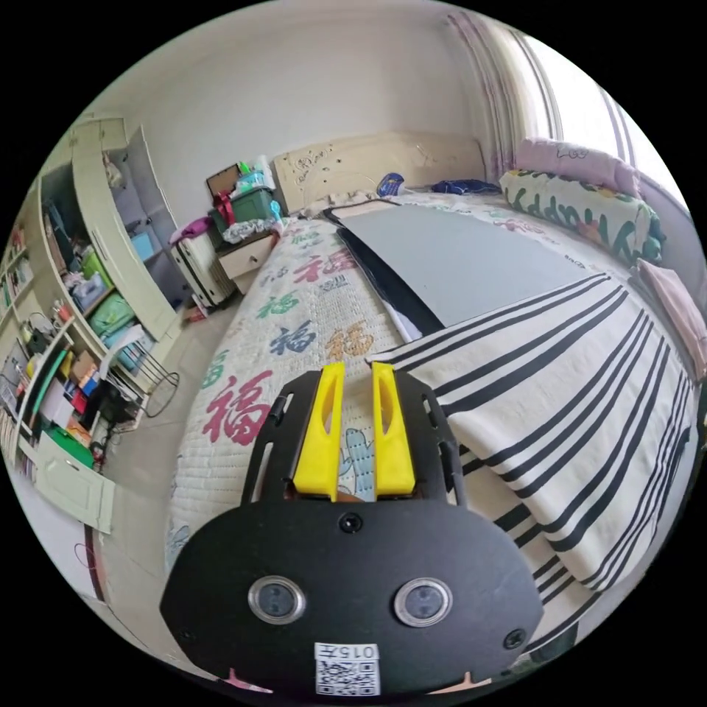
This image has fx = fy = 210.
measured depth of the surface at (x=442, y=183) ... 1292 mm
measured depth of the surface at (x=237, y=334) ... 398 mm
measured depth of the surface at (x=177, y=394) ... 1018 mm
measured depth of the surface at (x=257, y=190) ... 1161 mm
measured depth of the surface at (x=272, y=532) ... 41 mm
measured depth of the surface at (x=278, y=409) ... 88 mm
